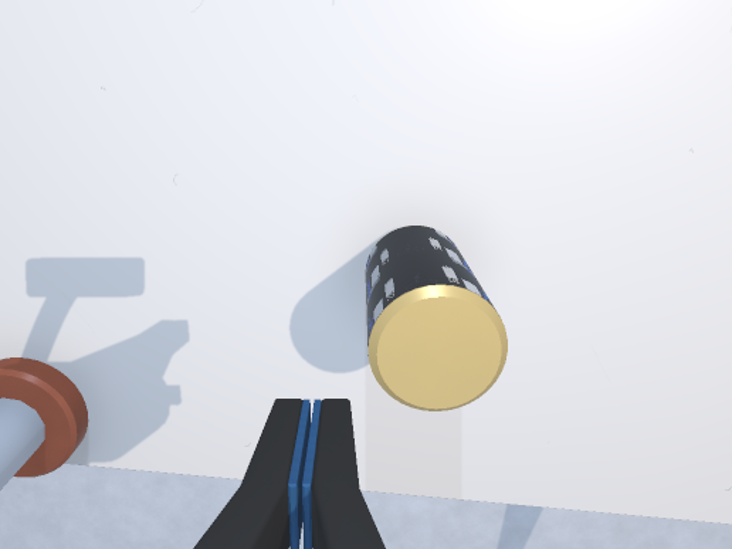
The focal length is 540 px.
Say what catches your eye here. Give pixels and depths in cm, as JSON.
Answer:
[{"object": "can", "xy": [430, 322], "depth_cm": 24.8}]

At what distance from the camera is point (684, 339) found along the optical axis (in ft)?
1.274

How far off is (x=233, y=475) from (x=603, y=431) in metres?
0.283

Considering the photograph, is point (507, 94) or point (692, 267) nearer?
point (507, 94)

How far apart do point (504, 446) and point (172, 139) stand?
32.3 centimetres

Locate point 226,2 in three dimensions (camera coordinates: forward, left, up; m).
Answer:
(0.312, 0.083, 0.162)

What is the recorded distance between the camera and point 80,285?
0.369 meters

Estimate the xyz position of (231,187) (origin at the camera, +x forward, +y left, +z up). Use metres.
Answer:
(0.349, 0.088, 0.057)

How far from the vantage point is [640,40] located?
1.059ft

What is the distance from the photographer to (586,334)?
386 mm

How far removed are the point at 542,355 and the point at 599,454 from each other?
3.86 inches

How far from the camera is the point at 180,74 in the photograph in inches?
12.80

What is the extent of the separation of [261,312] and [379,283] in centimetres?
12.3

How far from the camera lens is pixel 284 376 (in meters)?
0.394

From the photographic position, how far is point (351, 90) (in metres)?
0.330

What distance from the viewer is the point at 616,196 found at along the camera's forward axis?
354mm
